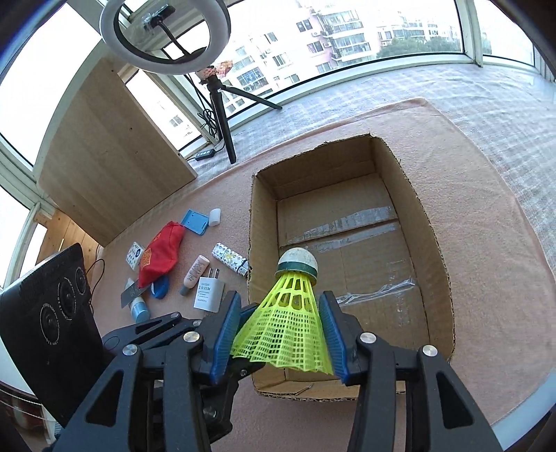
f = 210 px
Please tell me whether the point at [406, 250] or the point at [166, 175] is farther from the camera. The point at [166, 175].
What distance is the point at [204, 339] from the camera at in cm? 7.7 cm.
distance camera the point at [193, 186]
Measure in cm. 46.9 cm.
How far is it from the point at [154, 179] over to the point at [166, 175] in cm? 3.9 cm.
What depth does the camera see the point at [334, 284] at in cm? 22.8 cm.
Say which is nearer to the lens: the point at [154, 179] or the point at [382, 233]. The point at [382, 233].
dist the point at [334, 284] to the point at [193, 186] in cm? 39.9 cm.
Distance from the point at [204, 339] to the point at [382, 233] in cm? 21.7 cm.
